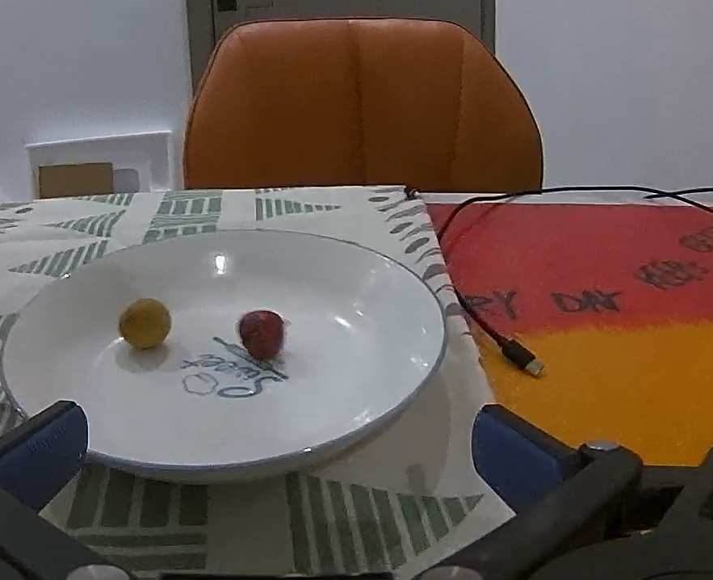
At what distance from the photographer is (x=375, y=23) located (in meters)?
0.810

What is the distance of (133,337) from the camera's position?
0.953 feet

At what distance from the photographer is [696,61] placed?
777mm

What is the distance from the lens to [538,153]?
77.1 centimetres

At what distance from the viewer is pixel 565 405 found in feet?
0.922

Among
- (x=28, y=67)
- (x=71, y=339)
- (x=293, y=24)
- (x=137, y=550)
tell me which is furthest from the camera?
(x=28, y=67)

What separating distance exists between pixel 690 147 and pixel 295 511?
88.7 cm

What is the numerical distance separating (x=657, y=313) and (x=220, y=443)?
287 mm

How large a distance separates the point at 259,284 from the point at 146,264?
0.220 feet

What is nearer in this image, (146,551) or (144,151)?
(146,551)

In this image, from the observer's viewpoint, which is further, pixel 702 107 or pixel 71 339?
pixel 702 107

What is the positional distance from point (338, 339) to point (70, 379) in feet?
0.443

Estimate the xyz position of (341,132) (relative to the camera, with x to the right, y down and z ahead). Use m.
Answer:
(-0.018, -0.211, 0.793)

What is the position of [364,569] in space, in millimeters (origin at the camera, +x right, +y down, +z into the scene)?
(5, 96, 193)

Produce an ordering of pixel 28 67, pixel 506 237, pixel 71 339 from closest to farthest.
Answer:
1. pixel 71 339
2. pixel 506 237
3. pixel 28 67

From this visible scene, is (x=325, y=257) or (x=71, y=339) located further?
(x=325, y=257)

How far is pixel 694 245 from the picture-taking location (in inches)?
18.23

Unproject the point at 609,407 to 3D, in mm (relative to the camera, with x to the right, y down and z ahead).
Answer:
(127, 59, 279)

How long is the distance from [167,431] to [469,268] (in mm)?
249

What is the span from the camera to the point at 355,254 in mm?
337

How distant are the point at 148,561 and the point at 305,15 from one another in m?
1.612

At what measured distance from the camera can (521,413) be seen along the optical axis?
277 millimetres

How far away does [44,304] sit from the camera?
28.0cm
